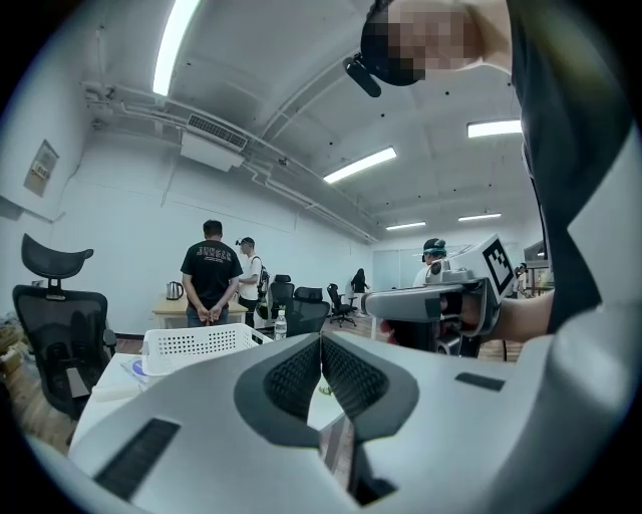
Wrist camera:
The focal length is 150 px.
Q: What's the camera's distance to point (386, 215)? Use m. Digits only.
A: 5.32
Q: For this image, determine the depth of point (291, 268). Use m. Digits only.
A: 3.44
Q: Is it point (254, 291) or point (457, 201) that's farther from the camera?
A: point (457, 201)
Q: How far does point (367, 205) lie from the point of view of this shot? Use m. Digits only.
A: 5.17
